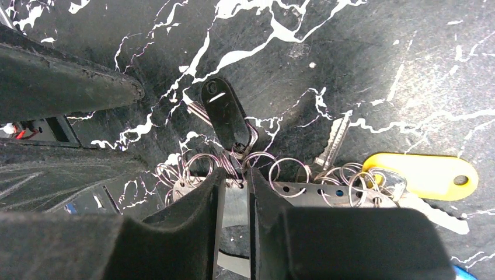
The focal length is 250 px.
- side shift to align with the yellow key at (441, 177): 0.101 meters right
- the yellow key at (441, 177) range from camera: 0.121 meters
